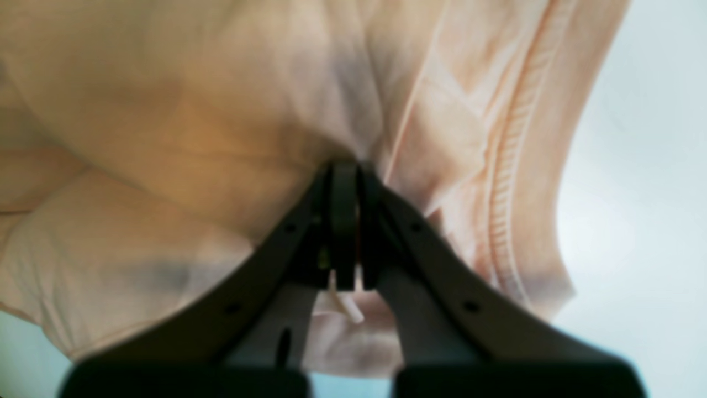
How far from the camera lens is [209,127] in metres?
0.099

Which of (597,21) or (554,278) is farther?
(554,278)

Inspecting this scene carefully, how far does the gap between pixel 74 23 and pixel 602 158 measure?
173 millimetres

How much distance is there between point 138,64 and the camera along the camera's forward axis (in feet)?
0.297

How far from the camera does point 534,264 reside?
0.120 m

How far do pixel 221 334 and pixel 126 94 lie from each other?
8.7cm

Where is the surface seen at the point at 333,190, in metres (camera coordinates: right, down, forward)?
(-0.006, -0.002, 0.090)

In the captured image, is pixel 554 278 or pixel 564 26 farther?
pixel 554 278

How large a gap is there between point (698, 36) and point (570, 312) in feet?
0.349

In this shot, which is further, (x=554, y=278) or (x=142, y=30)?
(x=554, y=278)

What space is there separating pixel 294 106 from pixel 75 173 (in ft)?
0.285

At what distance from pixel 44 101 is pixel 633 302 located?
233mm

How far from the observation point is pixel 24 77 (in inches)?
3.66

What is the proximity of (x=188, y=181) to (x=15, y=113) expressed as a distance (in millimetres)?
60

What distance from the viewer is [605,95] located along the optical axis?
9.5cm

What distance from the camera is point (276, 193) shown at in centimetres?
10.7

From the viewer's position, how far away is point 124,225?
113 millimetres

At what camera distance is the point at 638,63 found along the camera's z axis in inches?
3.60

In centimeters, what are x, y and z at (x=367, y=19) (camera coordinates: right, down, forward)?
(0.4, -5.3, 8.9)

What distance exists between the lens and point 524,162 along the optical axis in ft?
0.343

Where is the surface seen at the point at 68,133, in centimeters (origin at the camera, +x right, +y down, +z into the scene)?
(-9.5, -2.2, 10.0)
